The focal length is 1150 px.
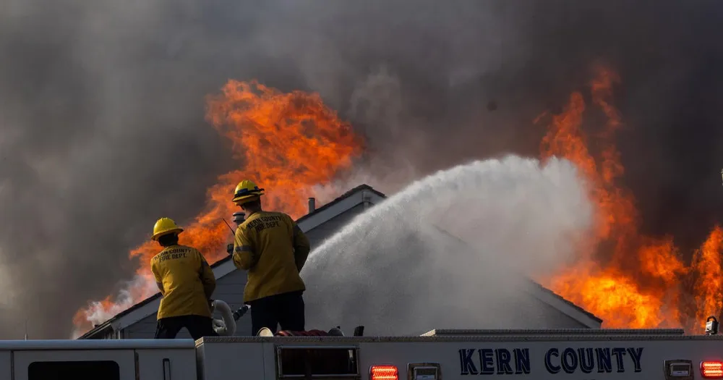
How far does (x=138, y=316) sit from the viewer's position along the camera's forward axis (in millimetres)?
16969

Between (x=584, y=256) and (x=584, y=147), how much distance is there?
6.63 meters

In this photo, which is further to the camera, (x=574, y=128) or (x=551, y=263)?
(x=574, y=128)

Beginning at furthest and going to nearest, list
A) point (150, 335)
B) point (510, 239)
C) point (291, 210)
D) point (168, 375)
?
point (291, 210) → point (510, 239) → point (150, 335) → point (168, 375)

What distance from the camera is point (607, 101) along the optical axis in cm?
3634

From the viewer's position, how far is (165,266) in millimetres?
8773

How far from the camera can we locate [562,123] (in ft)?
119

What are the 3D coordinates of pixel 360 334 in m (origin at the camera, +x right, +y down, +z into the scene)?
(-0.01, 0.90, 7.16)

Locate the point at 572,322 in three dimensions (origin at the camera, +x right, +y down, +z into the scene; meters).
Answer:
(3.47, 2.17, 18.84)

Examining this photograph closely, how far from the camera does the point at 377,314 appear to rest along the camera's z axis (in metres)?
18.2

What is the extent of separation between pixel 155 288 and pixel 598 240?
1472 centimetres

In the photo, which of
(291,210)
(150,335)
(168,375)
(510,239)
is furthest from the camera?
(291,210)

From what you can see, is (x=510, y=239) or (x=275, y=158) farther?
(x=275, y=158)

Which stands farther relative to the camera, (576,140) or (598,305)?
(576,140)

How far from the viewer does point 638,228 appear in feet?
103

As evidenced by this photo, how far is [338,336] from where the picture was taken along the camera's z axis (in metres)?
6.70

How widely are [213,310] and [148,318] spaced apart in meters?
8.54

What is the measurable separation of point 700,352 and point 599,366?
0.74 meters

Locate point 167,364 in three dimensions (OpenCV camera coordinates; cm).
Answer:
(-106, 95, 627)

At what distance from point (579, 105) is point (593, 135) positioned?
1882 millimetres

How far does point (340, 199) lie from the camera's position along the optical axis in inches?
742

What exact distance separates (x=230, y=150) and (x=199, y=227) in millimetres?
6773

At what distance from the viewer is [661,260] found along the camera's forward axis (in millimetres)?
30141
